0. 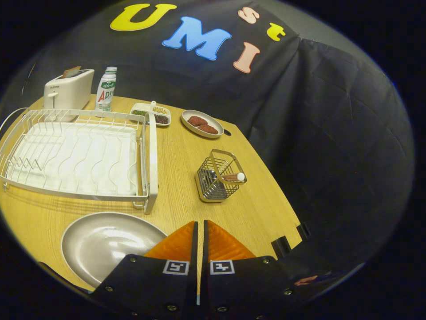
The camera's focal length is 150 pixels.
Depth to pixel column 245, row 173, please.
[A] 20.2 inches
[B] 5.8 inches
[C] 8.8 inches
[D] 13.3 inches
[A] 20.2 inches
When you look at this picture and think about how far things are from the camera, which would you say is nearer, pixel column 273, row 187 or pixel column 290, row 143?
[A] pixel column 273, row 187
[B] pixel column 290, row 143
[A] pixel column 273, row 187
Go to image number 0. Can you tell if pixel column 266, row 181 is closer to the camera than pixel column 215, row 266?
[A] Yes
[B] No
[B] No
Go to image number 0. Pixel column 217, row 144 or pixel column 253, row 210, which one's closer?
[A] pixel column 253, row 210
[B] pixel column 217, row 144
[A] pixel column 253, row 210
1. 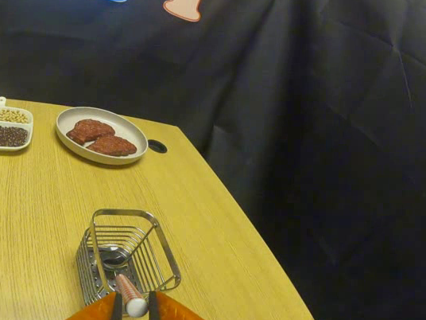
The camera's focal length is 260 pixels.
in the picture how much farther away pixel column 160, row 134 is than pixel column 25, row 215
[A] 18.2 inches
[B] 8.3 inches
[A] 18.2 inches
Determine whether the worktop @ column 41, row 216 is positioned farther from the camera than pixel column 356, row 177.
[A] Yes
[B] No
[B] No
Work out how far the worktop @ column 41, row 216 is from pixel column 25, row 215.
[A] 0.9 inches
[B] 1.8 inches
[A] 0.9 inches
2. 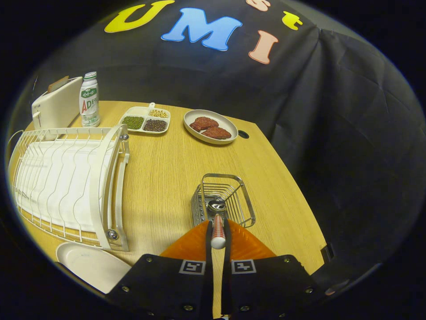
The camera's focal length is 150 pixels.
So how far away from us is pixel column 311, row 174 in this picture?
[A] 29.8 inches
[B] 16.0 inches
[A] 29.8 inches
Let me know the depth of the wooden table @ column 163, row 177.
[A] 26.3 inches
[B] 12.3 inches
[B] 12.3 inches
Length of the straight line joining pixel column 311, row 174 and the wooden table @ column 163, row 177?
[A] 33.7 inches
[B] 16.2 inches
[A] 33.7 inches
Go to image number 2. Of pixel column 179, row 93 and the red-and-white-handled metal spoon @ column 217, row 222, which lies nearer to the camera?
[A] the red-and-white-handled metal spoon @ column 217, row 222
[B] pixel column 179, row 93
[A] the red-and-white-handled metal spoon @ column 217, row 222
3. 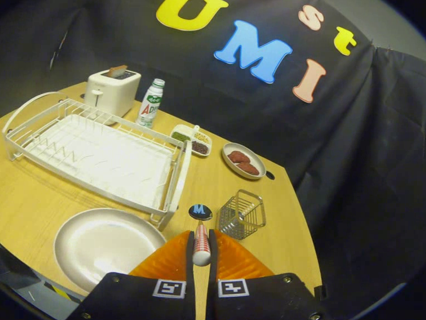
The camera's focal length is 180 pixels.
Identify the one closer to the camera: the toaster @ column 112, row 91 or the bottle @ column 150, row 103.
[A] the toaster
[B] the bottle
[A] the toaster
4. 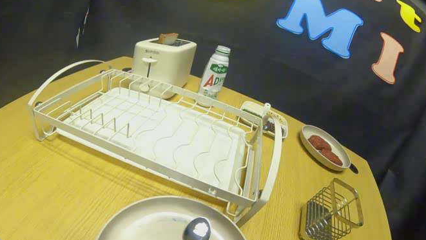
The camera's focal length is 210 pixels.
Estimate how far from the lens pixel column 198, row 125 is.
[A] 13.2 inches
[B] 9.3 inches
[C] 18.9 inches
[C] 18.9 inches
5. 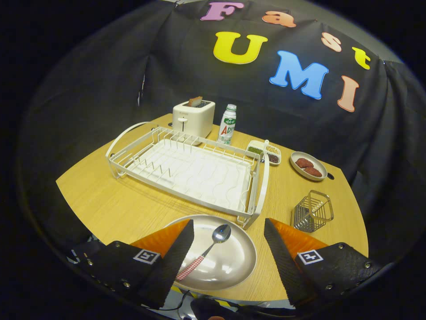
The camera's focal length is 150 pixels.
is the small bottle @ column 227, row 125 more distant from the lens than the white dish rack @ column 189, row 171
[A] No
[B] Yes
[B] Yes
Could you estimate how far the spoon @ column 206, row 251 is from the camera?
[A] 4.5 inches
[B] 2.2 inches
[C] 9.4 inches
[C] 9.4 inches
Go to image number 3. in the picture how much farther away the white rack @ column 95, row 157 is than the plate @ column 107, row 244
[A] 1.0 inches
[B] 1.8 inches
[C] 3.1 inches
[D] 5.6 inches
[D] 5.6 inches
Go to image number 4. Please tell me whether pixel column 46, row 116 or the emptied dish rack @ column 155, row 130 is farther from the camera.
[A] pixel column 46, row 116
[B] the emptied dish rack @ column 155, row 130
[B] the emptied dish rack @ column 155, row 130
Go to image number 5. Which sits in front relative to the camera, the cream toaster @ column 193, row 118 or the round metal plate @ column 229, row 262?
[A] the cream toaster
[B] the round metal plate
[B] the round metal plate
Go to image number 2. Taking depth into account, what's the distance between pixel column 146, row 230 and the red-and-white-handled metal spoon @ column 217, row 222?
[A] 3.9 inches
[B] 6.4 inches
[B] 6.4 inches
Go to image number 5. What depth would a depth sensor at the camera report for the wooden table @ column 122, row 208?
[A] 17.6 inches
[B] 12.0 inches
[B] 12.0 inches
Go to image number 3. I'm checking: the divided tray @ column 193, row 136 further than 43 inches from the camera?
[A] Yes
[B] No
[B] No
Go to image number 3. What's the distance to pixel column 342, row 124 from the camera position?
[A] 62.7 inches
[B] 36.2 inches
[B] 36.2 inches
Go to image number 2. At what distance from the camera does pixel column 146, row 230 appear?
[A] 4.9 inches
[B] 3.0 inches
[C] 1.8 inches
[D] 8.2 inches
[D] 8.2 inches
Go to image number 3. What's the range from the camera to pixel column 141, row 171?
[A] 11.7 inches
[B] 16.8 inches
[B] 16.8 inches
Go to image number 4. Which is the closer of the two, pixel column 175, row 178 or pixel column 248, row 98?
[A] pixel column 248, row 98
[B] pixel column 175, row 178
[B] pixel column 175, row 178
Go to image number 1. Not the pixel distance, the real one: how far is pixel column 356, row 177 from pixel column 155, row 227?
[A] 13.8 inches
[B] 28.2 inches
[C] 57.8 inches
[B] 28.2 inches
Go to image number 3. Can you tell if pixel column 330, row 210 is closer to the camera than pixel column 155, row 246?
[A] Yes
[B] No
[B] No
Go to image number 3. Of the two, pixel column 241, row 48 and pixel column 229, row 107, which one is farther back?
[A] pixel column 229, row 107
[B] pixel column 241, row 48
[A] pixel column 229, row 107
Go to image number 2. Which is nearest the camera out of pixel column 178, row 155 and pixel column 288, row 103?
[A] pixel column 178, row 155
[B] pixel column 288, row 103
[A] pixel column 178, row 155
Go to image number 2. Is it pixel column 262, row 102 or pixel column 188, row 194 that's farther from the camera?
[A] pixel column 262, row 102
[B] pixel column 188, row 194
[A] pixel column 262, row 102
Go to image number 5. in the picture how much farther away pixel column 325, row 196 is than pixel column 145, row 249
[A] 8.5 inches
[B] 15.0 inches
[A] 8.5 inches
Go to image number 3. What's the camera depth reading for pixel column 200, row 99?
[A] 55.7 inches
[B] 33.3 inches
[B] 33.3 inches
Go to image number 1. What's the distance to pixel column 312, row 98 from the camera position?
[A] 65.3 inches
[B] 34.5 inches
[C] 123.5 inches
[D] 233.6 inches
[B] 34.5 inches
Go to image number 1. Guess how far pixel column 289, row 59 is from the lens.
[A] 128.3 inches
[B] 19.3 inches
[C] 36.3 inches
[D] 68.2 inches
[C] 36.3 inches
